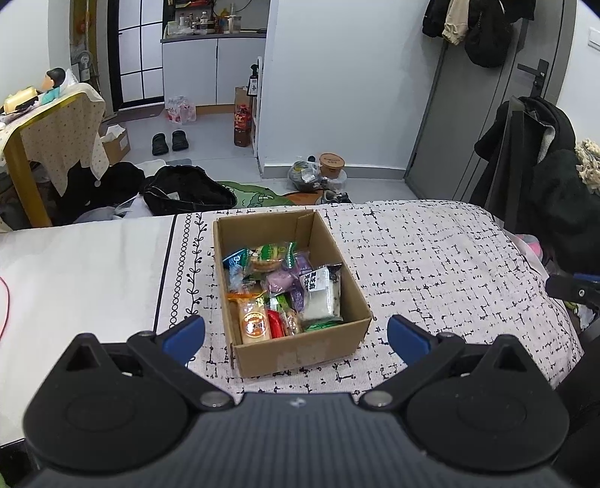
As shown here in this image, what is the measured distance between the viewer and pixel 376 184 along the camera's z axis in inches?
64.48

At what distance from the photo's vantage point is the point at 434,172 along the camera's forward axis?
56.21 inches

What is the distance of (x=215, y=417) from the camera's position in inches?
2.04

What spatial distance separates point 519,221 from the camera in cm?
53.5

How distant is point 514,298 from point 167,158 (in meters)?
1.88

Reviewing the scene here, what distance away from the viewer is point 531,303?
41.7 centimetres

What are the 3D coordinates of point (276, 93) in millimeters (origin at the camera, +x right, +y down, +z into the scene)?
(-101, -794, 1249)

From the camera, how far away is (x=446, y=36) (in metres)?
0.84

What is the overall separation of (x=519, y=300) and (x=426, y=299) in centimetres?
21.7

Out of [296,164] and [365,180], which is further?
[365,180]

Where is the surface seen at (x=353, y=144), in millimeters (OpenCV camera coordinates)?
(328, -614, 1516)

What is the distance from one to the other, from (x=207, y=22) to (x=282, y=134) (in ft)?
5.12

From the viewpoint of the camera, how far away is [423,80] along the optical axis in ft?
4.10

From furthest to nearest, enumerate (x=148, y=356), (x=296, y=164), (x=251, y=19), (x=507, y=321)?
1. (x=251, y=19)
2. (x=296, y=164)
3. (x=507, y=321)
4. (x=148, y=356)

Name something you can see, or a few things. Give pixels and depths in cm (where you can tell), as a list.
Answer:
- open cardboard box (300, 355): 29.2 cm
- covered side table (56, 124)
- red cable (8, 305)
- orange pack (254, 323): 33.2 cm
- white rice-cake pack (323, 295): 33.4 cm

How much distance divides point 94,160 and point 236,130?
3.620ft

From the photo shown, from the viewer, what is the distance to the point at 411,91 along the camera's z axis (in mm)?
1299

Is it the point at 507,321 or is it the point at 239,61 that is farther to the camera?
the point at 239,61
